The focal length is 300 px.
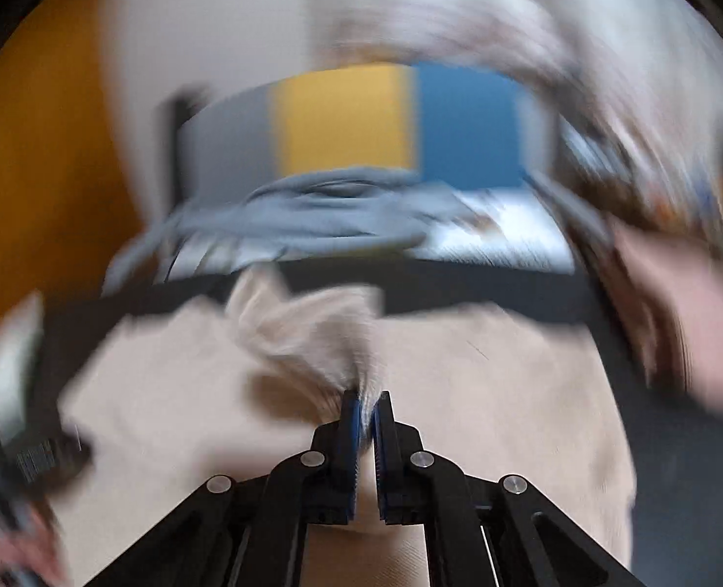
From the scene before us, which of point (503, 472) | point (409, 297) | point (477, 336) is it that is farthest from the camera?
point (409, 297)

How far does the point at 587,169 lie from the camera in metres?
0.861

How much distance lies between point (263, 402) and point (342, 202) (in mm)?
620

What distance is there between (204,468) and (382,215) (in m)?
0.619

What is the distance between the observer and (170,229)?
0.823m

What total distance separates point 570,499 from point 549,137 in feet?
4.178

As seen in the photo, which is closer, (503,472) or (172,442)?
(503,472)

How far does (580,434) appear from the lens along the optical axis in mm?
155

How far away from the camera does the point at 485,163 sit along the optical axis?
800 mm

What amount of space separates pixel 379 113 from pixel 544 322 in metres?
0.758

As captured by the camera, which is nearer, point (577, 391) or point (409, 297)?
point (577, 391)

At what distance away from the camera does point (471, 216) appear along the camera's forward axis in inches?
26.13

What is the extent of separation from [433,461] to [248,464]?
0.151 meters

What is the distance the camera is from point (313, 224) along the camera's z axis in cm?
68.4

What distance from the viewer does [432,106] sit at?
749mm

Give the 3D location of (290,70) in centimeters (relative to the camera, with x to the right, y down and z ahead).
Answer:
(-26.4, -84.8, 88.4)

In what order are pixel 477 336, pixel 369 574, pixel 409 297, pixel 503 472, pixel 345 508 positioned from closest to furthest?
1. pixel 345 508
2. pixel 369 574
3. pixel 503 472
4. pixel 477 336
5. pixel 409 297

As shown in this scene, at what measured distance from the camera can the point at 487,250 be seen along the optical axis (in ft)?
2.033

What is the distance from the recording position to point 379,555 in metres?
0.117

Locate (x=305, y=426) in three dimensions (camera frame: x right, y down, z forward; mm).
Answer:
(-39, 89, 188)

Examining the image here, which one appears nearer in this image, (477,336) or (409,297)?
(477,336)

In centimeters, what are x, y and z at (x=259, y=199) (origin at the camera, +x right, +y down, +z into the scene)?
(-28.6, -26.9, 78.6)

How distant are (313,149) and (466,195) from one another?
0.455 m
